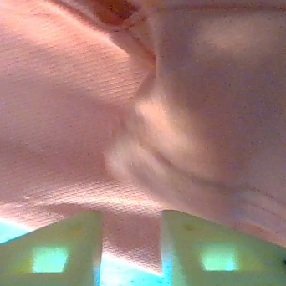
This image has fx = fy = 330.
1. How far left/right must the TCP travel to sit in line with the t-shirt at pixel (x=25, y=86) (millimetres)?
42 millimetres to the left
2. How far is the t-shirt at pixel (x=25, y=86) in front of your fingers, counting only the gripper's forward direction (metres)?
about 0.051 metres
